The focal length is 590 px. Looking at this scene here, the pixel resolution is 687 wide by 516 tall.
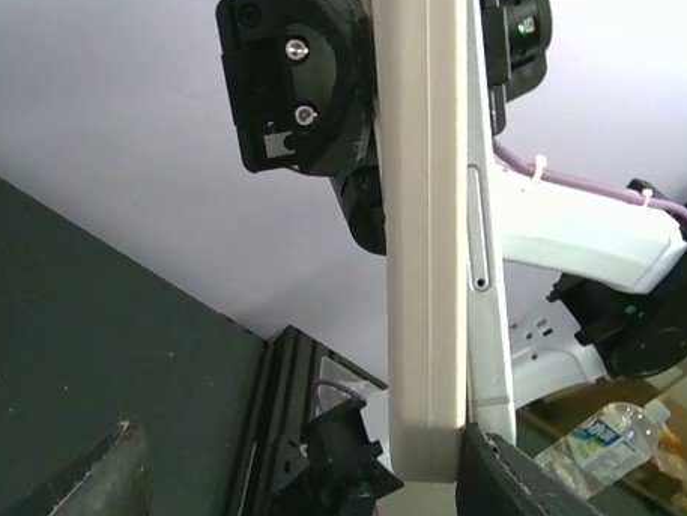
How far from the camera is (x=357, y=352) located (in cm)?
87.4

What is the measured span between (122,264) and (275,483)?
0.321 meters

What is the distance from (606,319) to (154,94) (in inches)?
21.04

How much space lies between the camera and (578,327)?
47.1 centimetres

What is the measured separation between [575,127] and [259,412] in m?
0.491

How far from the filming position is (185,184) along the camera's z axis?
0.736m

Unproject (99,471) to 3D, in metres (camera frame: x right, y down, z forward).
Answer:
(-0.031, 0.027, 0.073)

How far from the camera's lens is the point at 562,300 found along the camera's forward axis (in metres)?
0.491

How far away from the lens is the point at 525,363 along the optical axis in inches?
18.76

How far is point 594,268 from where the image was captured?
0.408 m

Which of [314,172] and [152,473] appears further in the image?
[152,473]

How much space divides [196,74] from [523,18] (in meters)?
0.480

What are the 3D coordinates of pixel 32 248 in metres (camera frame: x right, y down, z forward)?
(-0.345, -0.010, 0.628)

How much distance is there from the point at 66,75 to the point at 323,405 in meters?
0.508

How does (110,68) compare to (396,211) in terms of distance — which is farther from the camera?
(110,68)

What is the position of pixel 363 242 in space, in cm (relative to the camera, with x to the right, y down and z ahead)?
(1.1, -0.9, 34.3)

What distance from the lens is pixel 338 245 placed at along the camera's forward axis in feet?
2.570

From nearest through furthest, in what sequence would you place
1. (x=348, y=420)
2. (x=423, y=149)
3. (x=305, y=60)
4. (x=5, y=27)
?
(x=423, y=149)
(x=305, y=60)
(x=348, y=420)
(x=5, y=27)

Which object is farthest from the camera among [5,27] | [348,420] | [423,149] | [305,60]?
[5,27]

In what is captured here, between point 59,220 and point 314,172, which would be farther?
point 59,220

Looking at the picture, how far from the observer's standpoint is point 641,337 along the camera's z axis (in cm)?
43.8

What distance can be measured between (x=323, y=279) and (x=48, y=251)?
34.8cm

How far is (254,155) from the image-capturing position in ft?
0.738
